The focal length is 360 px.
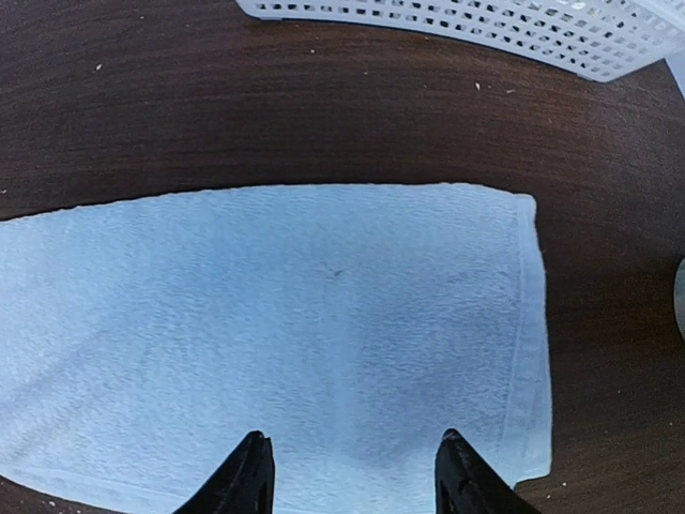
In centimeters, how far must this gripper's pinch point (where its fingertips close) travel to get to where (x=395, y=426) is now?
6.3

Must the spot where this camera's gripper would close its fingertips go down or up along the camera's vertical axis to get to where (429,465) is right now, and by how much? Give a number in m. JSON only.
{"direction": "down", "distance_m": 0.039}

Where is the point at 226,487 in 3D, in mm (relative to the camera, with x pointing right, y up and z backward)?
(-26, -49, -63)

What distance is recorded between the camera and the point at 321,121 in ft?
0.628

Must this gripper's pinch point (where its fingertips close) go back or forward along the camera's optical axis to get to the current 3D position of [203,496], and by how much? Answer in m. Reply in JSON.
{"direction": "back", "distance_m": 0.033}

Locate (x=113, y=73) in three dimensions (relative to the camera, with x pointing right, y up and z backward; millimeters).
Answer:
(-165, 128, -197)

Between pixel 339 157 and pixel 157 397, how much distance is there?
0.153 meters

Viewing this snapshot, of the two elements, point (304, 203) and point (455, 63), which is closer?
point (304, 203)

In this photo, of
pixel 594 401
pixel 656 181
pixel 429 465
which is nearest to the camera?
pixel 429 465

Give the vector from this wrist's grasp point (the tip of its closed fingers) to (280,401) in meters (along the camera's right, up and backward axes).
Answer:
(-0.031, -0.010, -0.058)

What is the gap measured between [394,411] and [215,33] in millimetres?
253

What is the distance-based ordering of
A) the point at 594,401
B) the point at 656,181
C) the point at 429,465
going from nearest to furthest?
the point at 429,465
the point at 594,401
the point at 656,181

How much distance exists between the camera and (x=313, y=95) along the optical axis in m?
0.195

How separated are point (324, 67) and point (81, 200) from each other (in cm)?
16.8

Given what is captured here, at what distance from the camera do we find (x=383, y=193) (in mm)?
182

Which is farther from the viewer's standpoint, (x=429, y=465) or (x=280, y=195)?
(x=280, y=195)

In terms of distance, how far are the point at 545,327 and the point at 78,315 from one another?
251 millimetres

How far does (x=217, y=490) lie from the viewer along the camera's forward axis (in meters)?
0.062

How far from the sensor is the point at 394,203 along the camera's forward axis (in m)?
0.181

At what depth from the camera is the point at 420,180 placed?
0.610ft

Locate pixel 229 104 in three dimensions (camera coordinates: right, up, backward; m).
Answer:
(-0.069, 0.088, -0.192)

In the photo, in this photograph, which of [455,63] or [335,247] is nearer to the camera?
[335,247]

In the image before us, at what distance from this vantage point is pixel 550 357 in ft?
0.550

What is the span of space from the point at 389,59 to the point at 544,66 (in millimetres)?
118

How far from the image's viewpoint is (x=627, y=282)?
0.179 meters

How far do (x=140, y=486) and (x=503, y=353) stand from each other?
0.654 feet

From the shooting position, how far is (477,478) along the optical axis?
0.211ft
